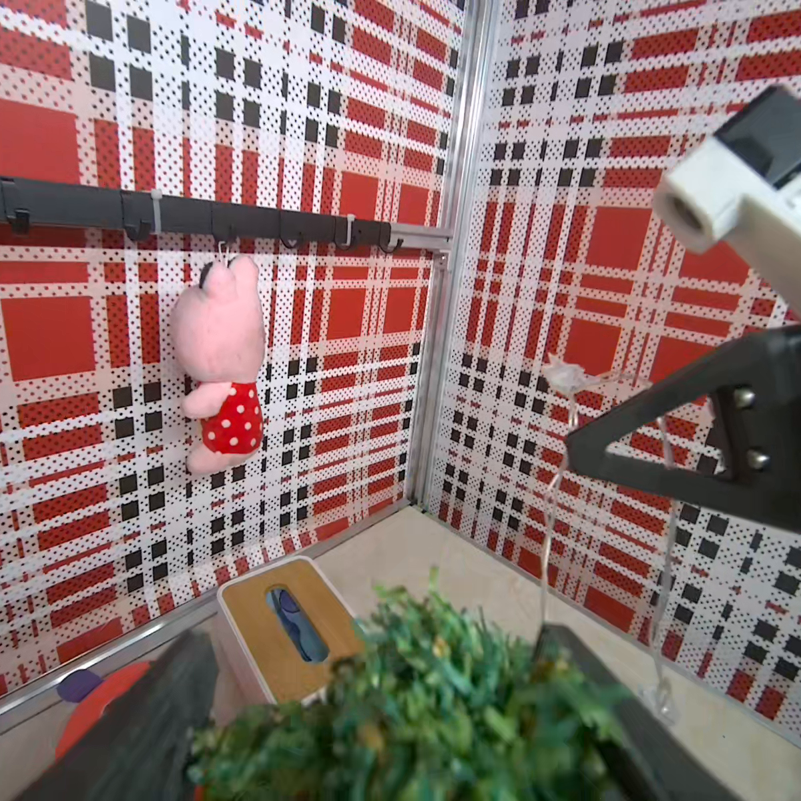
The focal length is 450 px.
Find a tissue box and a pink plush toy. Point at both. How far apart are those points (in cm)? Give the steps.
Tissue box: pixel (278, 669), depth: about 44.7 cm
Pink plush toy: pixel (215, 321), depth: about 41.7 cm
Gap across the image: about 32.3 cm
Depth gap = 44.7 - 41.7 = 3.0 cm
Distance = sqrt(gap across the image^2 + depth gap^2) = sqrt(32.3^2 + 3.0^2) = 32.4 cm
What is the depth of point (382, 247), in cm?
62.0
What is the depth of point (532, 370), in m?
0.71
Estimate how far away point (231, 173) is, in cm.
47.8
